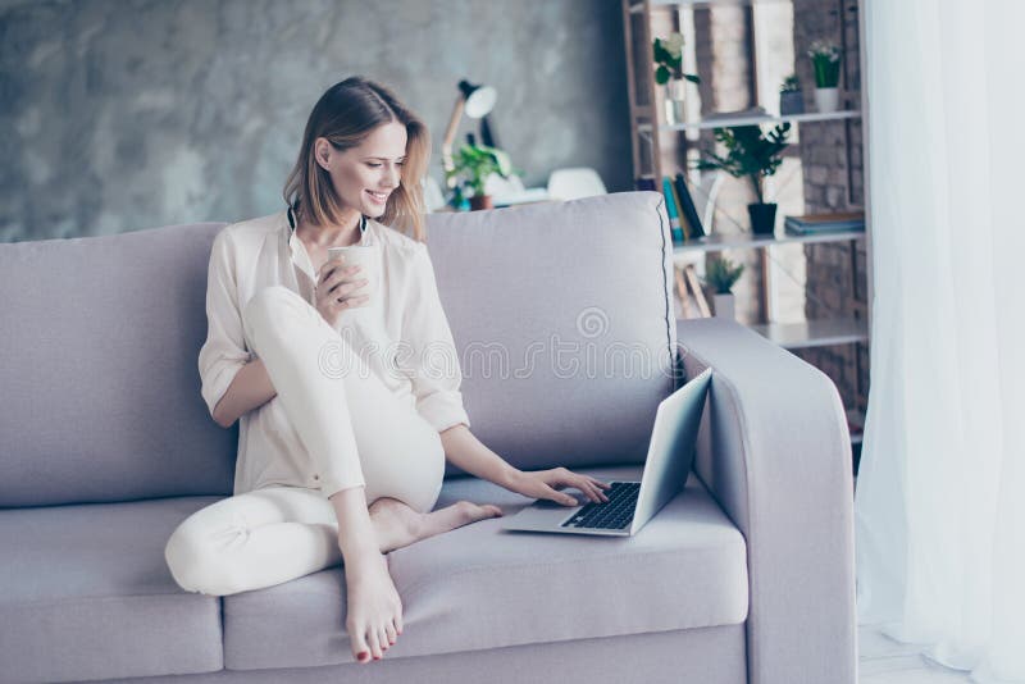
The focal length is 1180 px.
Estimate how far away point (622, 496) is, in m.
1.905
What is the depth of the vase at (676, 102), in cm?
387.9
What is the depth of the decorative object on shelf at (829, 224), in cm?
353.3
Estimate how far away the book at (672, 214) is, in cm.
377.9
